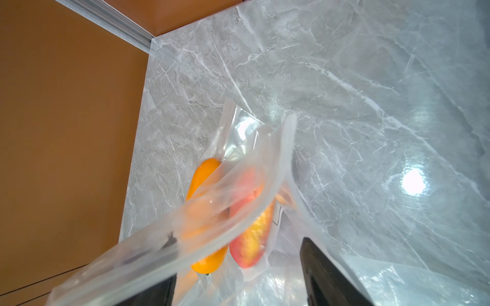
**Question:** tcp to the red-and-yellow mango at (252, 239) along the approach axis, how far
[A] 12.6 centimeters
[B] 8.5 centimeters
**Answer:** [B] 8.5 centimeters

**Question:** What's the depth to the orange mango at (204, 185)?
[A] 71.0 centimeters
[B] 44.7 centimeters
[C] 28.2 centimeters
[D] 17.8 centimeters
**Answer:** [C] 28.2 centimeters

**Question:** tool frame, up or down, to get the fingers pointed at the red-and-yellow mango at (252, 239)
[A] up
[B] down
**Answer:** [B] down

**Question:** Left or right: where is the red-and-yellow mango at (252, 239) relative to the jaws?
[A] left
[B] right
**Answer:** [B] right

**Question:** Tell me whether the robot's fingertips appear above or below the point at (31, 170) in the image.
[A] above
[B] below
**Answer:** [B] below

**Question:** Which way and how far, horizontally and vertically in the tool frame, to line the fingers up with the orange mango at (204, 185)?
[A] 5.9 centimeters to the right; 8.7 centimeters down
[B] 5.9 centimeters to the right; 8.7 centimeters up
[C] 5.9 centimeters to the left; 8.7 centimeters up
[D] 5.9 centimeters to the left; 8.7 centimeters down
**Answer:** [D] 5.9 centimeters to the left; 8.7 centimeters down

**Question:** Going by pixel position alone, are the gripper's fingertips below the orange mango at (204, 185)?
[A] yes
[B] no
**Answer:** [A] yes

